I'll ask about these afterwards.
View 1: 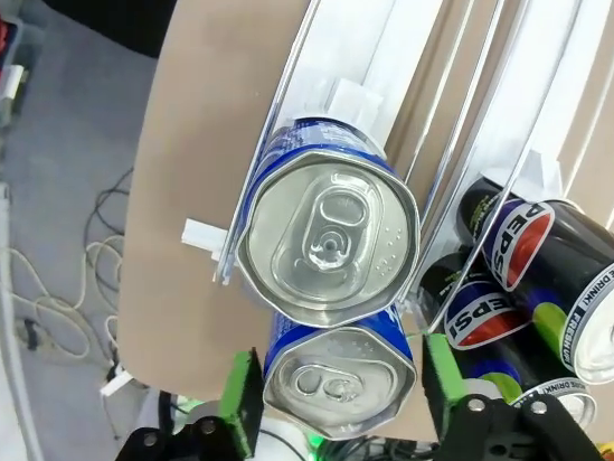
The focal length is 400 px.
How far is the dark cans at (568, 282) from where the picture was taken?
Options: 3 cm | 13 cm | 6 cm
13 cm
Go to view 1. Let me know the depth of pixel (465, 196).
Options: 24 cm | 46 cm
24 cm
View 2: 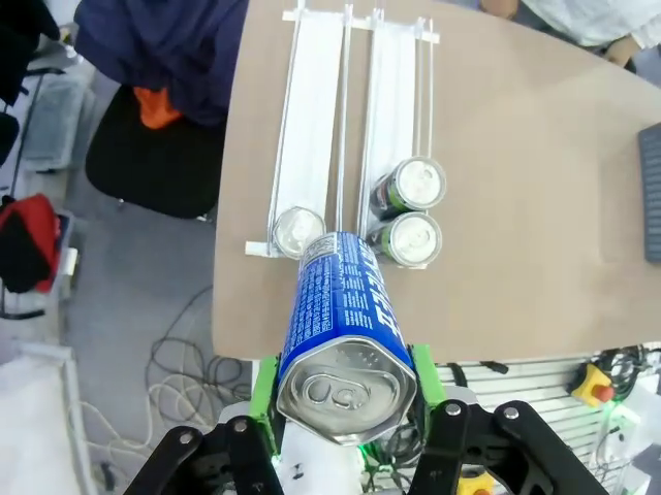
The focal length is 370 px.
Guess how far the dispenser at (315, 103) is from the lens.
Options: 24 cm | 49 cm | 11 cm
49 cm
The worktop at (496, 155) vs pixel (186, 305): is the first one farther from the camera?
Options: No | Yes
No
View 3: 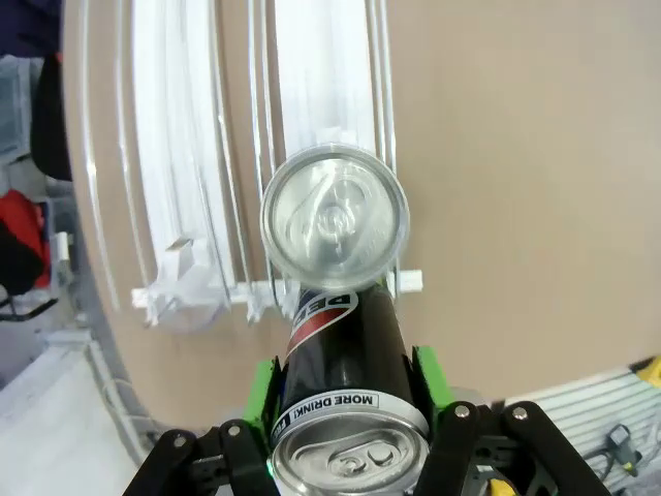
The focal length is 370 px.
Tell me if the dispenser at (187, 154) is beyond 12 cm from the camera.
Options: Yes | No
Yes
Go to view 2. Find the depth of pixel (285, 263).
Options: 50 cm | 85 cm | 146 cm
50 cm
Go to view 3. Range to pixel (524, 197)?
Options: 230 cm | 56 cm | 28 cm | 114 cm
28 cm
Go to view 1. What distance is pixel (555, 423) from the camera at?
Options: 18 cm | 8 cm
8 cm
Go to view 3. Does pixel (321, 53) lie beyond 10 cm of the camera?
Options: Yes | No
Yes
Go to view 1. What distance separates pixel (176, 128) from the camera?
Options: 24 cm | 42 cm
24 cm
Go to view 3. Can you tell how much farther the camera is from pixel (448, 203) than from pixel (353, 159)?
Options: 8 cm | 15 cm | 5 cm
15 cm
